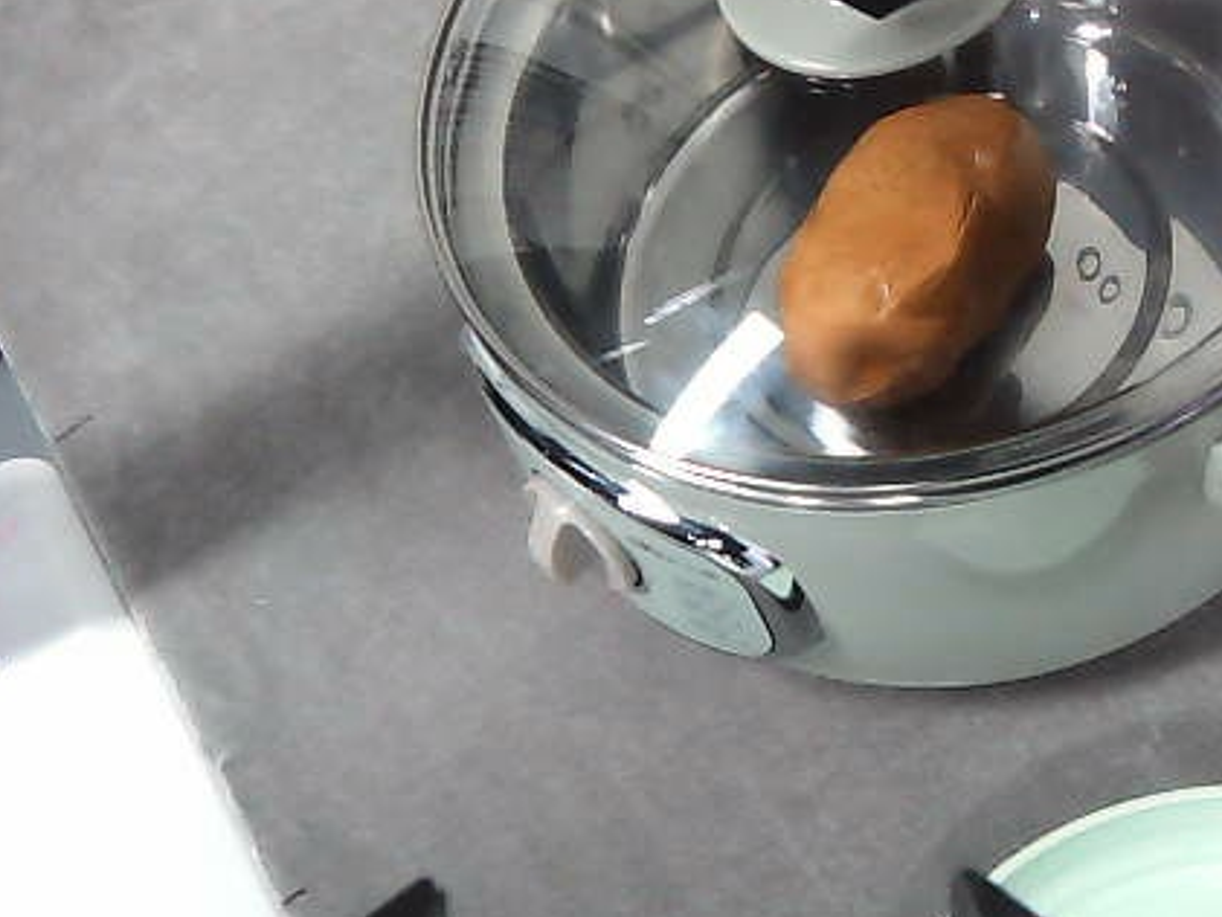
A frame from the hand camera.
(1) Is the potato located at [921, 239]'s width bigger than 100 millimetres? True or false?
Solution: false
